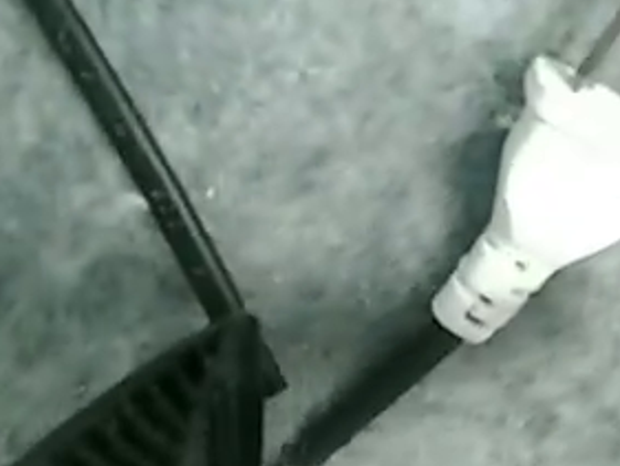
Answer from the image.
sensor-to-pixel 5,345 distance (inches): 6.1
depth offset pixel 437,394 relative to pixel 539,166 (inches): 1.0
3D distance between pixel 437,394 and pixel 5,345 (inches): 2.6
estimated depth of pixel 570,358 (inches): 5.5
3D distance between pixel 118,462 and pixel 610,16 (inches): 3.0
point-to-point distance pixel 539,166–pixel 570,358 (inches): 1.3
farther one between pixel 610,16 and pixel 16,268: pixel 16,268
pixel 118,462 depth value (inches): 4.0
